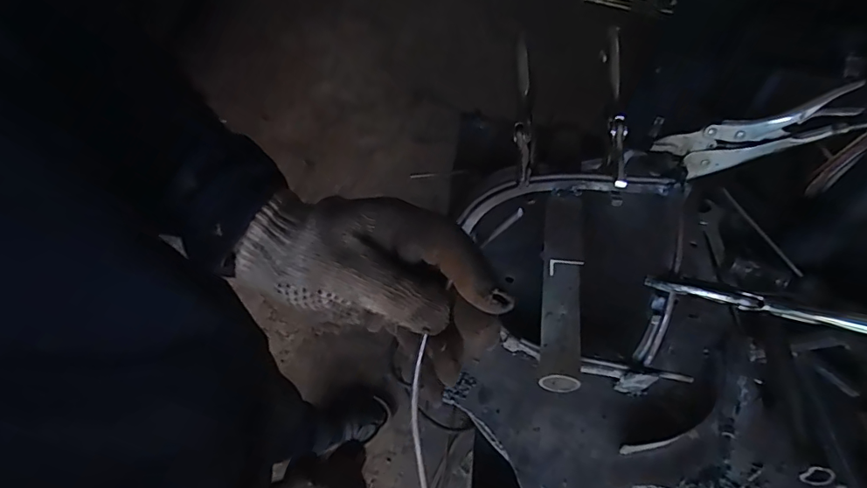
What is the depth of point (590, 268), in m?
0.362
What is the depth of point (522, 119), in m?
0.441
